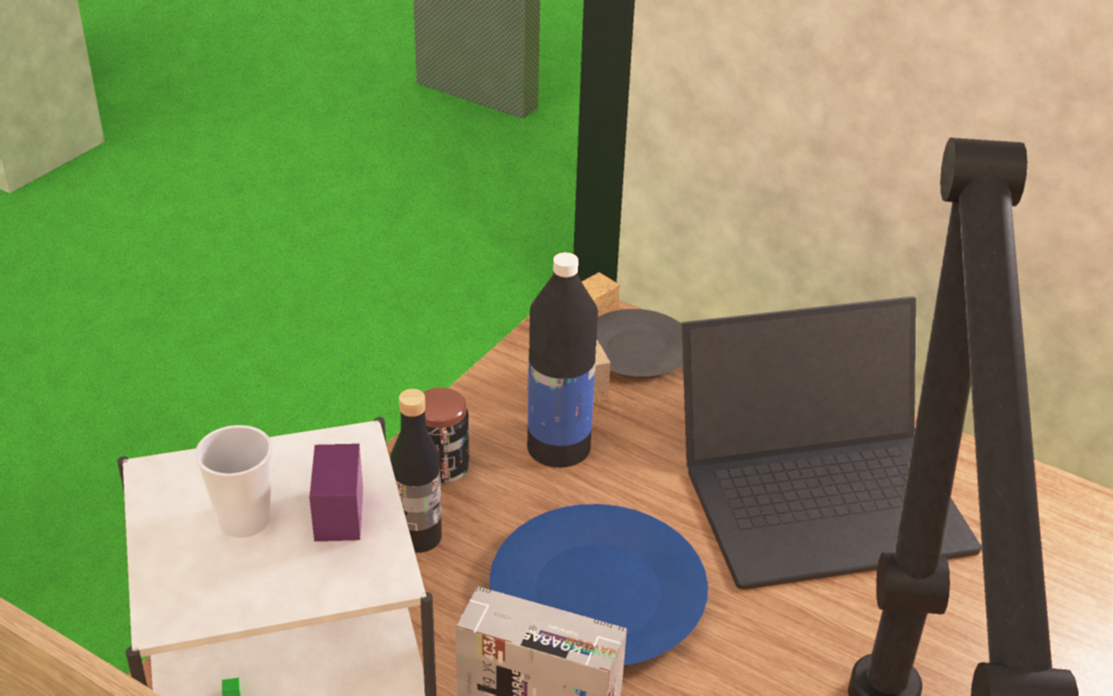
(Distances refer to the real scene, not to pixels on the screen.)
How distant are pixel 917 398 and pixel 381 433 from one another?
106.7 cm

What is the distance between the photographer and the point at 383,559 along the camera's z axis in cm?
135.5

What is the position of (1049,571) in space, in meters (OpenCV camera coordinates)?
(0.625, 0.283, 1.792)

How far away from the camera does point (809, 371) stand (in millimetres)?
1911

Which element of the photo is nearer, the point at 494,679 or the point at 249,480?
the point at 249,480

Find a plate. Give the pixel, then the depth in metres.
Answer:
[640,342], 2.140 metres

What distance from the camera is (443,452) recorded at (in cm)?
184.9

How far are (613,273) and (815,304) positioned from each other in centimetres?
127.2

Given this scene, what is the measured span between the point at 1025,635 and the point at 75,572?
225.7 centimetres

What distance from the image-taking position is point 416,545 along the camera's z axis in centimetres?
177.9

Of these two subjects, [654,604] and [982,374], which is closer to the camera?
[982,374]

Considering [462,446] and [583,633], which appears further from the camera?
[462,446]

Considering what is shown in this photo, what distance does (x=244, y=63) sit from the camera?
468.8cm

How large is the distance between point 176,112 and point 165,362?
1.27m

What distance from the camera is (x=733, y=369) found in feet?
6.19

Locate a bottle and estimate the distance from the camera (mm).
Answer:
(562,368), 1814 mm

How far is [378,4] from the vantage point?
5.08m

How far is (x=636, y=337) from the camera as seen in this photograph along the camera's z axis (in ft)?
7.05

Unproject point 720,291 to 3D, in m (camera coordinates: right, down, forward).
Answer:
(0.273, -0.095, 2.354)
